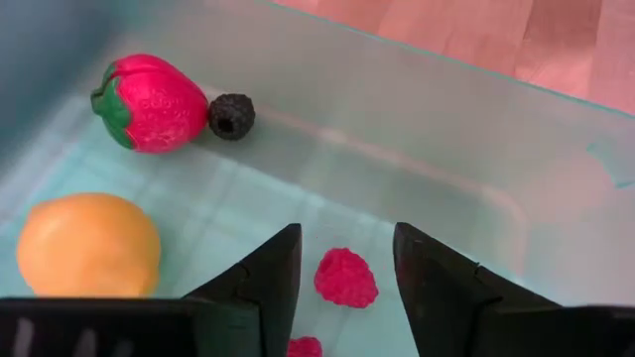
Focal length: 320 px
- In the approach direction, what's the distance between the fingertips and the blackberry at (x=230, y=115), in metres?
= 0.063
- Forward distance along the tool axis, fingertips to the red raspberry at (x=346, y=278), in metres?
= 0.013
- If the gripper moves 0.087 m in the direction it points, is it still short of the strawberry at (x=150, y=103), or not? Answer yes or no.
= no
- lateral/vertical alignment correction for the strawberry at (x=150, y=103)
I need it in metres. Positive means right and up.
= (-0.083, 0.040)
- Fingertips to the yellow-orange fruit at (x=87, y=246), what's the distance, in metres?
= 0.091
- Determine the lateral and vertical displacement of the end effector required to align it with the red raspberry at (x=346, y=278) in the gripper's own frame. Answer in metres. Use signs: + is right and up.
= (0.001, -0.026)
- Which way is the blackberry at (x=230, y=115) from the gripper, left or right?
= left
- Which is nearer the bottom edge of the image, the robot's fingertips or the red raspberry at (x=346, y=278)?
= the red raspberry at (x=346, y=278)
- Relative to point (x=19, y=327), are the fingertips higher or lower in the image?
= higher
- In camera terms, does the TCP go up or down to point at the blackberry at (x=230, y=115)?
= up
